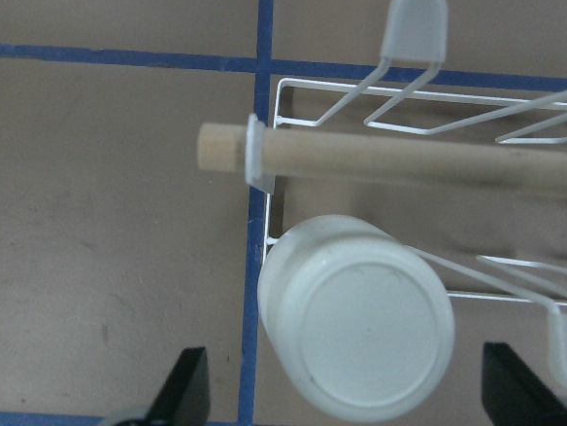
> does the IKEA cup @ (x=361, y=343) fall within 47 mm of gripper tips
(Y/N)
Y.
